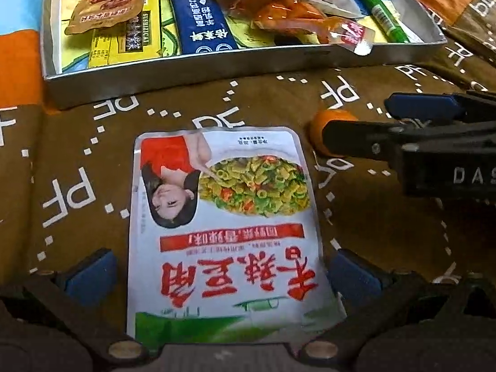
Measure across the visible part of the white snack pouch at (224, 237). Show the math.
Physical size ≈ 9.2 cm
Edges: (130, 239), (319, 237)
Size in the image = √((319 − 130)² + (239 − 237)²) = 189 px
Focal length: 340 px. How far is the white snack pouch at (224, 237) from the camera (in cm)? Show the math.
Depth = focal length × physical size ÷ size in the image = 340 × 9.2 ÷ 189 = 16.6 cm
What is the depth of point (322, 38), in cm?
21.9
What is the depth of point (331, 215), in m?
0.172
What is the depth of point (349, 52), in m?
0.235
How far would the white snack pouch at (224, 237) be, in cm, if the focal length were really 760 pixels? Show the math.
Depth = focal length × physical size ÷ size in the image = 760 × 9.2 ÷ 189 = 37.0 cm
